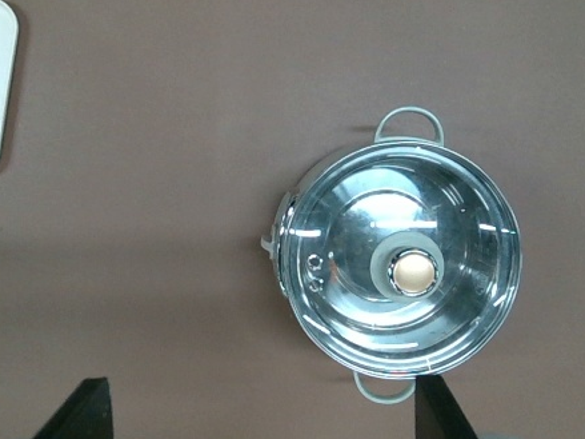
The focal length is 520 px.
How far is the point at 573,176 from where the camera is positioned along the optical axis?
0.641 m

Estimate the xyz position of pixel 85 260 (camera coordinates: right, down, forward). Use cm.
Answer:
(-25.9, 5.1, 65.1)

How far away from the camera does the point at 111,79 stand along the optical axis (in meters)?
0.628

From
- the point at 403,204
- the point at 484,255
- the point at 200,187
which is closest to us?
the point at 484,255

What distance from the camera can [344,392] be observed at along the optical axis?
2.197 feet

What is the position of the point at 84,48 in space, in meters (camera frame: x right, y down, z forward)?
(-0.255, -0.210, 0.624)

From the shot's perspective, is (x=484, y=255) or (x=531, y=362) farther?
(x=531, y=362)

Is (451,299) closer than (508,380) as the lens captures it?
Yes

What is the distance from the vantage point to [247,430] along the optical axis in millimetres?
674

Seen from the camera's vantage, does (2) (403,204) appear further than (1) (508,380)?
No

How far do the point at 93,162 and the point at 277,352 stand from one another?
0.332 metres

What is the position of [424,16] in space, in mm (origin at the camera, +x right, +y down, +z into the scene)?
(163, -250, 621)

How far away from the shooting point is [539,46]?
0.625m

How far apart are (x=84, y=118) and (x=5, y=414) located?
39.3 centimetres

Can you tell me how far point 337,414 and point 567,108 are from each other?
0.484m

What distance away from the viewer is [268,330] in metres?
0.661

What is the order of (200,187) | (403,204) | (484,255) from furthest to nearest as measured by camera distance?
1. (200,187)
2. (403,204)
3. (484,255)

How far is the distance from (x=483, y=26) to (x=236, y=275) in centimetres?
43.6

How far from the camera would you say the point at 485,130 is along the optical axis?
2.085 ft

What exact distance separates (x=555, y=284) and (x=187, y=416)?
50.0 cm

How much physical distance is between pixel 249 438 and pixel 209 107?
424mm

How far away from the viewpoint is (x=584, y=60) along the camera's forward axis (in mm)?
627

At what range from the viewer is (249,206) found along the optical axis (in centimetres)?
64.5
